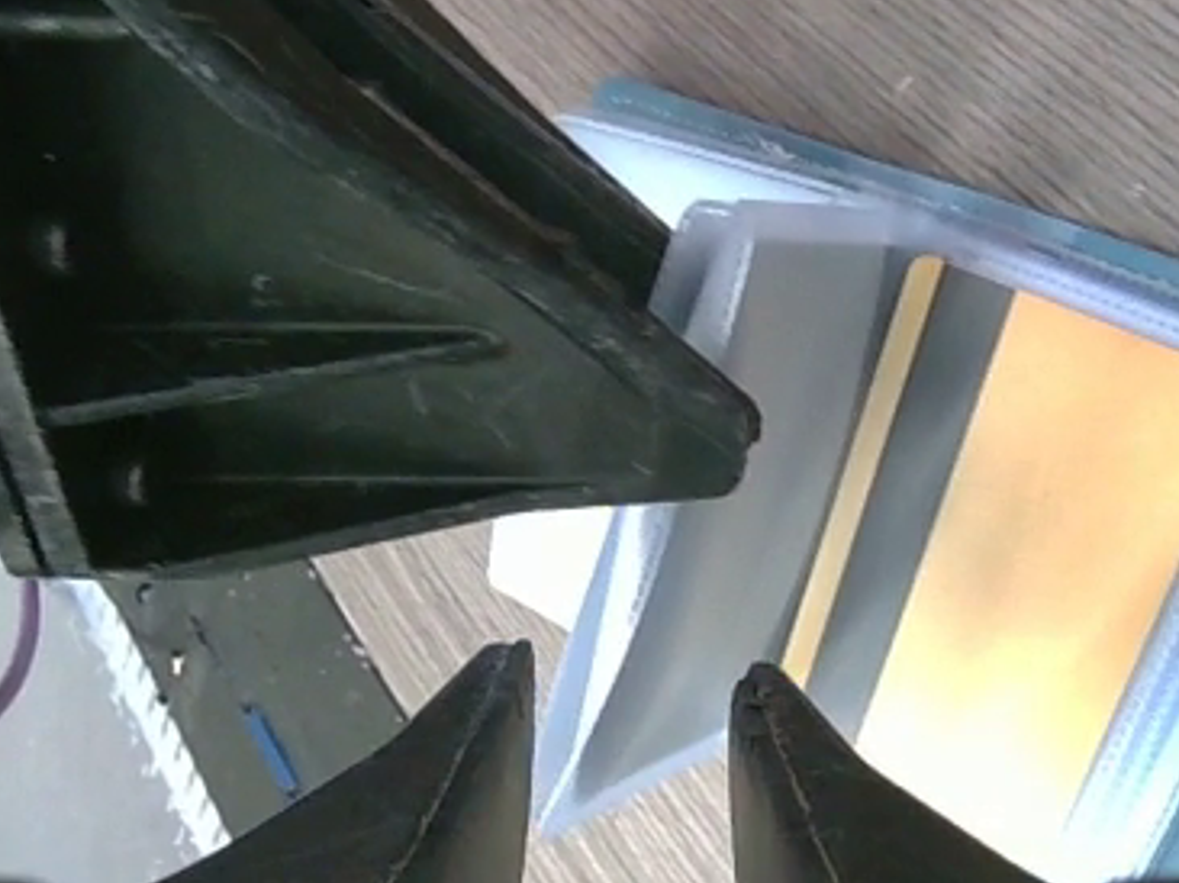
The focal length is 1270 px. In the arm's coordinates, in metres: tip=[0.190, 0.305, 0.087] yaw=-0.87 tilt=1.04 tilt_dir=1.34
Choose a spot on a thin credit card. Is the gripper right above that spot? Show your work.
Thin credit card: pixel (1042, 449)
Going straight down, the gripper lands at: (917, 617)
Error right in the image ≈ 0.020 m
Error up in the image ≈ 0.027 m
Image right, in the arm's axes = (cos(yaw), sin(yaw)) = (cos(-0.87), sin(-0.87)) = (0.645, -0.764)
Image up, in the arm's axes = (-sin(yaw), cos(yaw)) = (0.764, 0.645)
Move = error right * image right + error up * image up = 0.020 * (0.645, -0.764) + 0.027 * (0.764, 0.645) = (0.034, 0.002) m
New position = tip + move = (0.190, 0.305) + (0.034, 0.002) = (0.224, 0.307) m
Distance to move = sqrt(0.034^2 + 0.002^2) = 0.034 m
Lined up (within 0.02 m)? 0.034 >= 0.02, so no
